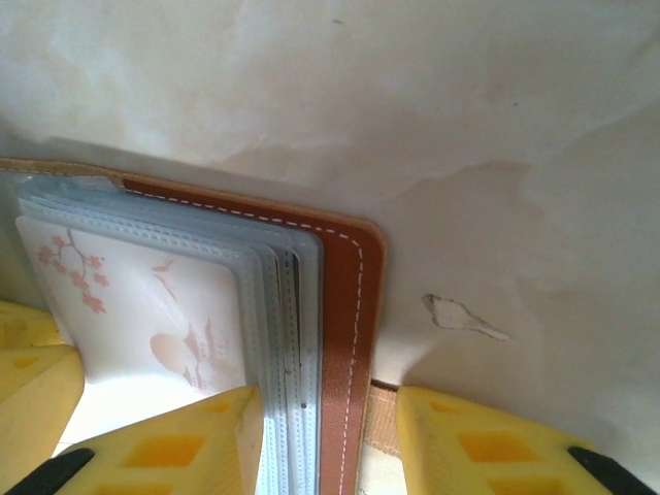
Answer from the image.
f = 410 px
> The small chip at [463, 314] from the stitched brown cover at [345, 309], distance (millimetres)? Answer in a sentence.
The small chip at [463, 314] and the stitched brown cover at [345, 309] are 22 mm apart.
> So how far away from us is the stitched brown cover at [345, 309] in this picture (millimetres)? Answer in a sentence.
The picture puts the stitched brown cover at [345, 309] at a depth of 80 mm.
> Determine whether the small chip at [463, 314] is positioned at a distance of less than 180 mm from the camera.
Yes.
> Less than 57 mm from the camera: is that where pixel [309, 376] is?
No.
> what is distance between pixel [233, 293] and pixel [309, 376]
I need it in millimetres. Answer in a sentence.
The Euclidean distance from pixel [233, 293] to pixel [309, 376] measures 28 mm.
> Give the depth of pixel [273, 393] relative to the camera. I need it in millimetres. Answer in a sentence.
The picture puts pixel [273, 393] at a depth of 89 mm.
> Camera distance of pixel [607, 454] (millimetres)? Answer in a sentence.
The distance between the lens and pixel [607, 454] is 80 mm.
